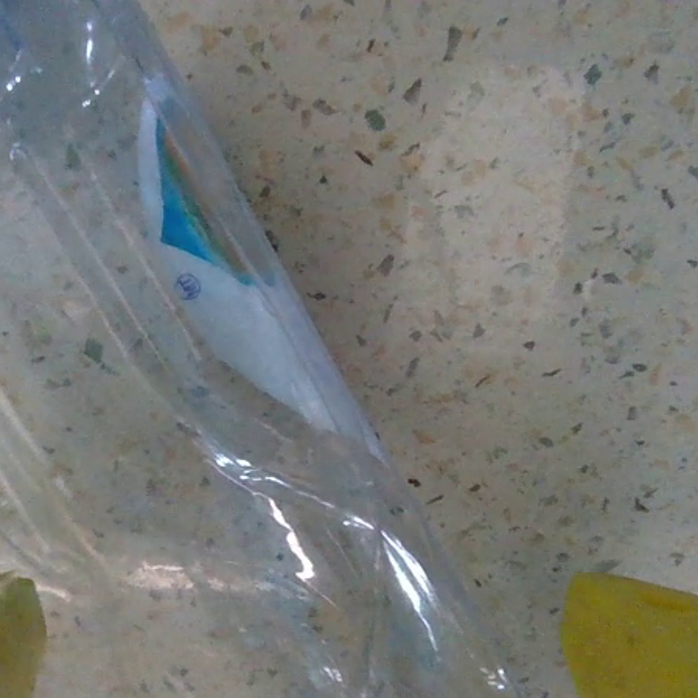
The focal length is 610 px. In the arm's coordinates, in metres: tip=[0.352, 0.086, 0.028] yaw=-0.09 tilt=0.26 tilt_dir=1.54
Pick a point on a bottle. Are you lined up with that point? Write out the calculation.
Bottle: pixel (66, 381)
Going straight down, the gripper lands at: (301, 553)
Offset right in the picture: about -0.040 m
Offset up in the picture: about 0.033 m
Picture right, in the arm's axes = (cos(yaw), sin(yaw)) = (cos(-0.09), sin(-0.09)) = (0.996, -0.090)
Picture up, in the arm's axes = (-sin(yaw), cos(yaw)) = (0.090, 0.996)
Move = offset right * picture right + offset up * picture up = -0.040 * (0.996, -0.090) + 0.033 * (0.090, 0.996) = (-0.037, 0.036) m
New position = tip + move = (0.352, 0.086) + (-0.037, 0.036) = (0.315, 0.122) m
Distance to move = sqrt((-0.037)^2 + 0.036^2) = 0.052 m
Lined up (within 0.02 m)? 0.052 >= 0.02, so no
